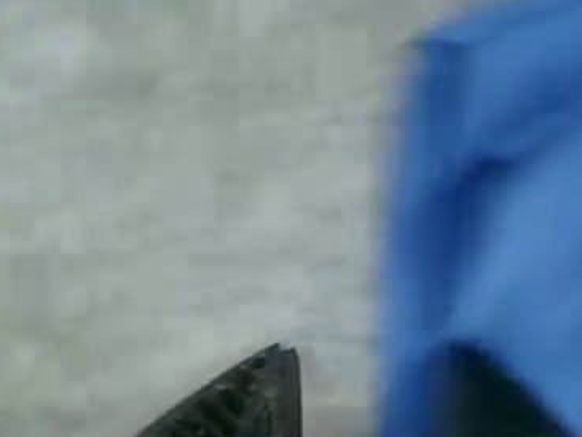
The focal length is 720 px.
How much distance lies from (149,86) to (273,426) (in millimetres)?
57

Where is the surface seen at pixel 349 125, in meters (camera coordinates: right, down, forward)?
(0.008, -0.013, 0.105)

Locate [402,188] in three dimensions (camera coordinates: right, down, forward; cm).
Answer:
(1.7, -0.4, 10.8)

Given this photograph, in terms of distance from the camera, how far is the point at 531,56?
0.10 m

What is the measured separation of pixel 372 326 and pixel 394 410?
1.8 centimetres

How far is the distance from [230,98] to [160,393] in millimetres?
52

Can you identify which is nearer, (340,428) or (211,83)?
(211,83)

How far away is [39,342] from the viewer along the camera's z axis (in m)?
0.12

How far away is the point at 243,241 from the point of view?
0.11m

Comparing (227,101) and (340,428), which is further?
(340,428)

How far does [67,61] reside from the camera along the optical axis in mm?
102

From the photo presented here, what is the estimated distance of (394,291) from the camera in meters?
0.12

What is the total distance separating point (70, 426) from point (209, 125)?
5.9 cm

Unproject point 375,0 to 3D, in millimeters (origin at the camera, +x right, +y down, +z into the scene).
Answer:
(11, -29, 98)

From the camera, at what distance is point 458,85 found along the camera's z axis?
10.3 centimetres

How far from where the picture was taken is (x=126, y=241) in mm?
112

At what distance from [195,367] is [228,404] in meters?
0.01

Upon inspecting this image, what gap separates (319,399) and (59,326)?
4.4cm

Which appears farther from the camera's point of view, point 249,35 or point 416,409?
point 416,409

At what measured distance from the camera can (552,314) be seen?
0.12 metres

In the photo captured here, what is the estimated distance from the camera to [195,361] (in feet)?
0.40
